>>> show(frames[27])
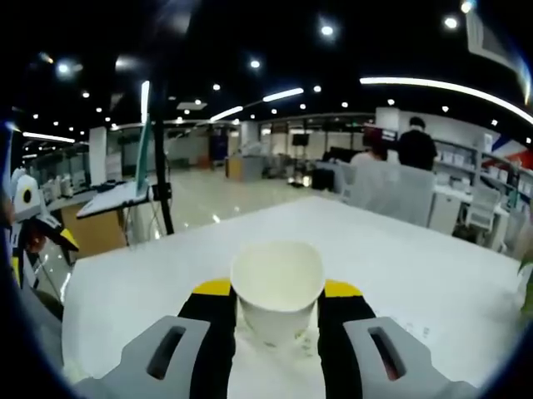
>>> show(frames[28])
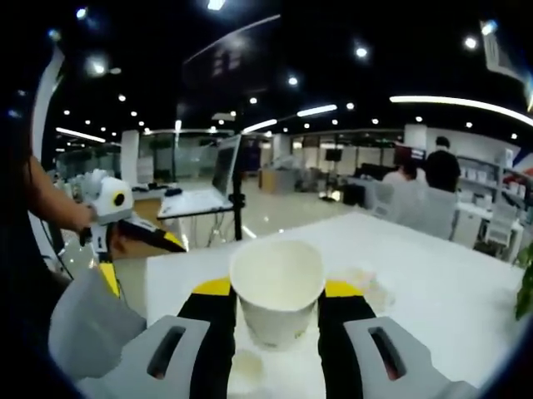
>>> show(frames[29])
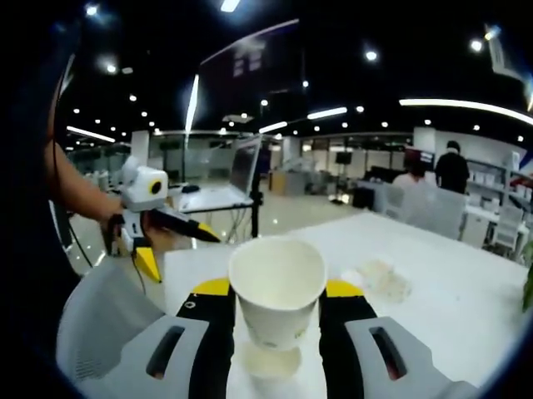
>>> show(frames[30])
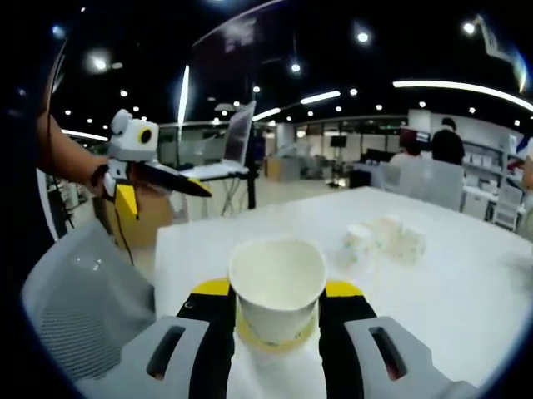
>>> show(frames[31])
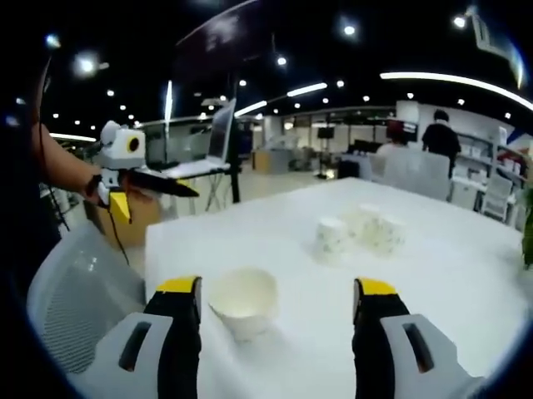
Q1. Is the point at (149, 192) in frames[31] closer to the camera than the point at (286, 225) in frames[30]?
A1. Yes.

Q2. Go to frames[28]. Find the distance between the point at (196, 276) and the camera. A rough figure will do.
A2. Roughly 17 inches.

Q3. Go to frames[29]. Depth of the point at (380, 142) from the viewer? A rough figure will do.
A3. Roughly 186 inches.

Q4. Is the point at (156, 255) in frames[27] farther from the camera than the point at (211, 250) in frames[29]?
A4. No.

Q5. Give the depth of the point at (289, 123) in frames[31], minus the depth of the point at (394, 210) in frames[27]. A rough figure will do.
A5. 196 inches.

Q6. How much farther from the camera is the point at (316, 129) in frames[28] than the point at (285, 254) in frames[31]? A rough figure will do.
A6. 205 inches.

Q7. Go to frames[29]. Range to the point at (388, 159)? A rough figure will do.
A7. Roughly 184 inches.

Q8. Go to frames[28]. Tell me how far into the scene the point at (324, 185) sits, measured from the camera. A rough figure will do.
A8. Roughly 230 inches.

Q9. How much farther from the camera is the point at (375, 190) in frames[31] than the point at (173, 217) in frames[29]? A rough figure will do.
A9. 23 inches.

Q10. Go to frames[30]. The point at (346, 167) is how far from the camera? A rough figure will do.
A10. Roughly 201 inches.

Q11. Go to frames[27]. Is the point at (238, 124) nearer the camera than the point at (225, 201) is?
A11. No.

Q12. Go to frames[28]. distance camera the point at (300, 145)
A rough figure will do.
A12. Roughly 231 inches.

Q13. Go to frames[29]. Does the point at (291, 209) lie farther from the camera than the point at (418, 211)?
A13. Yes.

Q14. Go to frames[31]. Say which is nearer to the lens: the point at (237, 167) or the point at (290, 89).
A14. The point at (237, 167).

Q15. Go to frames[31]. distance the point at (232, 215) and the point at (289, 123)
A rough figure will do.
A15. Roughly 232 inches.

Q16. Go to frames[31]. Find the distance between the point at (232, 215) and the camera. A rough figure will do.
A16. Roughly 22 inches.

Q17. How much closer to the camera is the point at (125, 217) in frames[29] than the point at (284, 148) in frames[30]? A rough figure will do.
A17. 222 inches.

